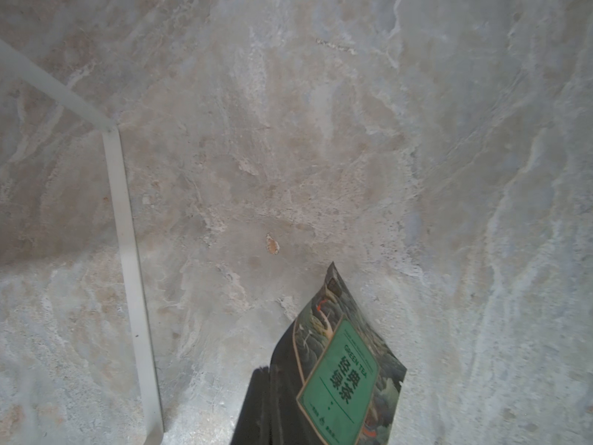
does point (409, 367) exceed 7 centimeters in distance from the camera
yes
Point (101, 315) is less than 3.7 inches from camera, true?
no
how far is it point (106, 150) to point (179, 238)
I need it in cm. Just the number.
8.3
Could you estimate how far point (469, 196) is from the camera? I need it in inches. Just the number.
6.6
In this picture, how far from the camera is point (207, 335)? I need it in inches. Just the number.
6.3
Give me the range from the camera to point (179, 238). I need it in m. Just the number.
0.165
